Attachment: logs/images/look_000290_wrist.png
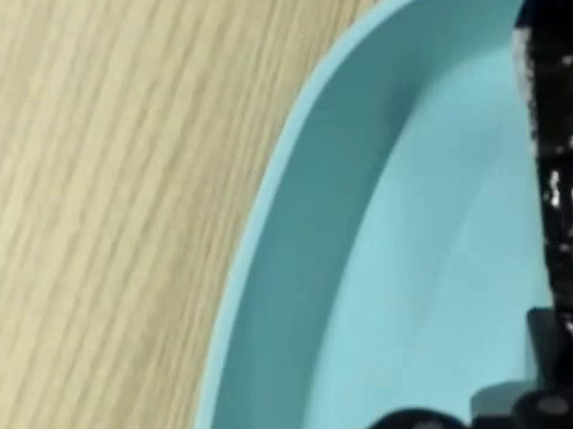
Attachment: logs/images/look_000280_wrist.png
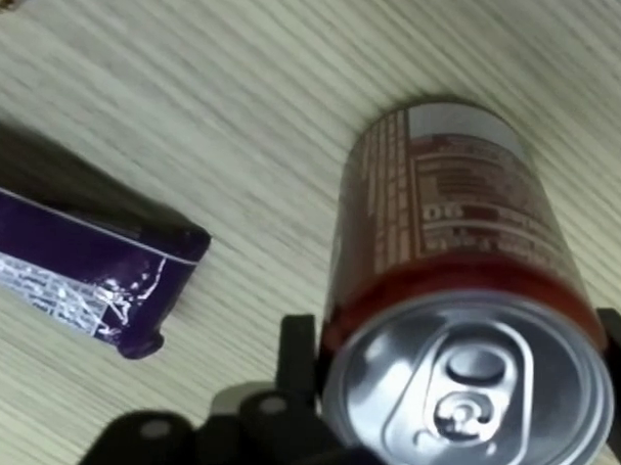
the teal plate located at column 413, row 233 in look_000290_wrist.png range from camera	217 millimeters.
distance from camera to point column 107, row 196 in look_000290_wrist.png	230 millimeters.
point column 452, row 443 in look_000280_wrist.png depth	142 millimeters.
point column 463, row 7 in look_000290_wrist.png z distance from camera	207 millimeters.
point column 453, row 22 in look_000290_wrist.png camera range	210 millimeters.
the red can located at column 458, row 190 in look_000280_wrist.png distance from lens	162 millimeters.
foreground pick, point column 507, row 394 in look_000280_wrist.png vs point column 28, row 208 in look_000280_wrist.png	Point column 507, row 394 in look_000280_wrist.png.
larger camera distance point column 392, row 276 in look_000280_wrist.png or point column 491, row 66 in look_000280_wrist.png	Point column 491, row 66 in look_000280_wrist.png.
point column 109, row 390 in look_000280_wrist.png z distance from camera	277 millimeters.
